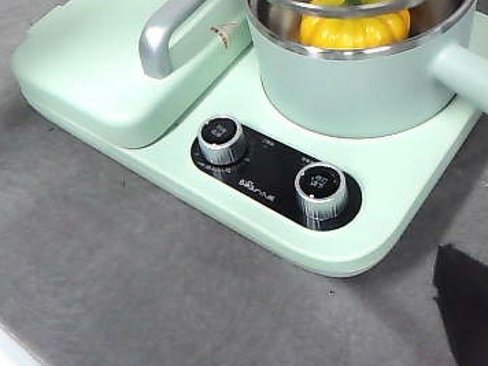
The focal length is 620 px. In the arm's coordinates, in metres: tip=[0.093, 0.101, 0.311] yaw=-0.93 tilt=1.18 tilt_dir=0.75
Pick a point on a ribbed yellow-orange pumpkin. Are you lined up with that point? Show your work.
Ribbed yellow-orange pumpkin: at (357, 25)
Where the gripper would land, going straight down: below the image
Gap right in the image ≈ 0.061 m
Gap up in the image ≈ 0.264 m
Image right, in the arm's axes = (cos(yaw), sin(yaw)) = (cos(-0.93), sin(-0.93)) = (0.598, -0.802)
Image up, in the arm's axes = (-sin(yaw), cos(yaw)) = (0.802, 0.598)
Move = gap right × image right + gap up × image up = 0.061 × (0.598, -0.802) + 0.264 × (0.802, 0.598) = (0.248, 0.109) m
Goal = tip + move = (0.093, 0.101) + (0.248, 0.109) = (0.341, 0.210) m
Length of the move = √(0.248² + 0.109²) = 0.271 m
Lined up (within 0.02 m)? 0.271 ≥ 0.02, so no
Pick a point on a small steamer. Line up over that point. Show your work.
Small steamer: at (359, 88)
Where the gripper would land, going straight down: below the image
Gap right in the image ≈ 0.055 m
Gap up in the image ≈ 0.233 m
Image right, in the arm's axes = (cos(yaw), sin(yaw)) = (cos(-0.93), sin(-0.93)) = (0.598, -0.802)
Image up, in the arm's axes = (-sin(yaw), cos(yaw)) = (0.802, 0.598)
Move = gap right × image right + gap up × image up = 0.055 × (0.598, -0.802) + 0.233 × (0.802, 0.598) = (0.220, 0.095) m
Goal = tip + move = (0.093, 0.101) + (0.220, 0.095) = (0.313, 0.196) m
Length of the move = √(0.220² + 0.095²) = 0.240 m
Lined up already (within 0.02 m)? 0.240 ≥ 0.02, so no
